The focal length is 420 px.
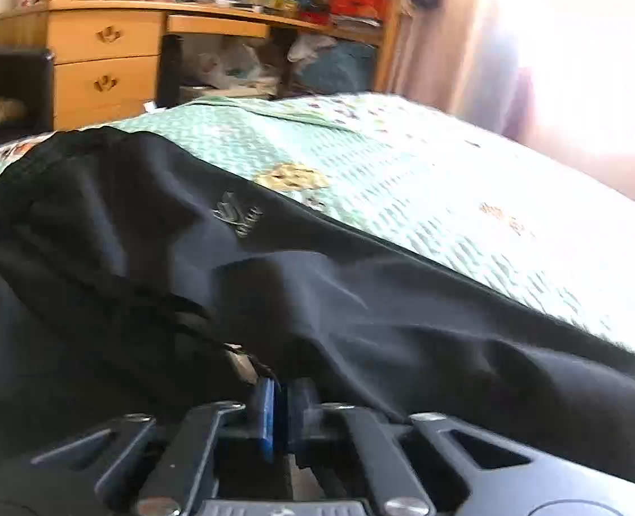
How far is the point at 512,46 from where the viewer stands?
1789 mm

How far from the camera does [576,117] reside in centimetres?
177.5

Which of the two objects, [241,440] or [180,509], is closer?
[180,509]

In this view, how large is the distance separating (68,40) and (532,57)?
2.04 meters

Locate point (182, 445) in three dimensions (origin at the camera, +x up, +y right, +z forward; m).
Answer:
(-0.036, -0.026, 0.072)

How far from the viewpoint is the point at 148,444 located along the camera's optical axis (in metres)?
0.08

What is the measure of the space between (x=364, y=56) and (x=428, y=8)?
17.52 inches

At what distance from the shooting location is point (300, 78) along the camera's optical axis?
208.5 centimetres

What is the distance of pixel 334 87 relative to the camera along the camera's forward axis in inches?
82.12

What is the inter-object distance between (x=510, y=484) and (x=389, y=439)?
27 millimetres

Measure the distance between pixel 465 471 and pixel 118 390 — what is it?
13.2 centimetres

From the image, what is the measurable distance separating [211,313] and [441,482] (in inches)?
4.65

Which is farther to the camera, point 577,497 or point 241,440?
point 241,440

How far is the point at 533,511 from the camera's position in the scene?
5.0 centimetres

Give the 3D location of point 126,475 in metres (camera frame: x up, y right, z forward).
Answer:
(-0.040, -0.035, 0.064)

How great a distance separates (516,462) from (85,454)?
0.277 ft

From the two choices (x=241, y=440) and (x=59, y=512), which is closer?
(x=59, y=512)

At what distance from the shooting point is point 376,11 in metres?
1.91

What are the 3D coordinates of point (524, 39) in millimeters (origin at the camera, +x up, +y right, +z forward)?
(1119, 1065, 1749)

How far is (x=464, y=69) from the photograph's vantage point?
192.2 cm

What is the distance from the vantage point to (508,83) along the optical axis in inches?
73.56
